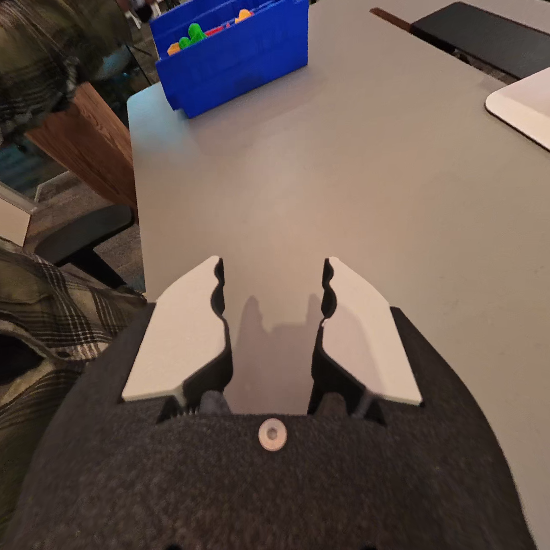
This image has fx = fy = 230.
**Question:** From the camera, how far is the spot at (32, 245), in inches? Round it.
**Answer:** 67

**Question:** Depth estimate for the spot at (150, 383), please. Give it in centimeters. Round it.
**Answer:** 6

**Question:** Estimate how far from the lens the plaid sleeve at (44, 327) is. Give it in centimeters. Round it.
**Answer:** 25

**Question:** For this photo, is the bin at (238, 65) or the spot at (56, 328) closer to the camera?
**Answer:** spot at (56, 328)

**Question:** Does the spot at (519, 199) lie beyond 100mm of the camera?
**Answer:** Yes

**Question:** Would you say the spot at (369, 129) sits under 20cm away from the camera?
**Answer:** No

